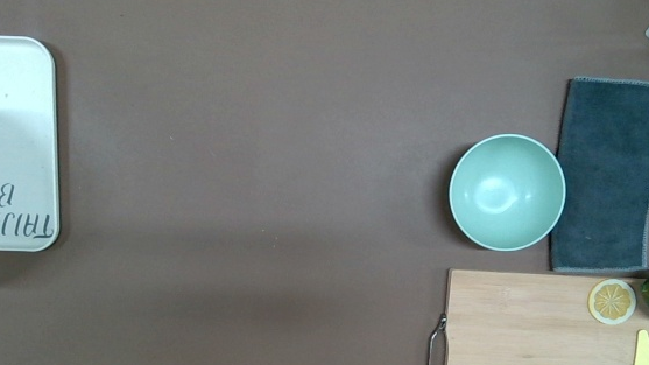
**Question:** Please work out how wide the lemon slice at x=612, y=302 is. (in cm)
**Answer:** Around 5.9 centimetres

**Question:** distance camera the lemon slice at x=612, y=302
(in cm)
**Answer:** Around 56.2 centimetres

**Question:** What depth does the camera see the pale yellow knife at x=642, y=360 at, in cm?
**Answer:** Around 57.0 centimetres

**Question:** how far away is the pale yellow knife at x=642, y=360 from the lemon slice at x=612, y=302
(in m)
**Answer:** Around 0.088 metres

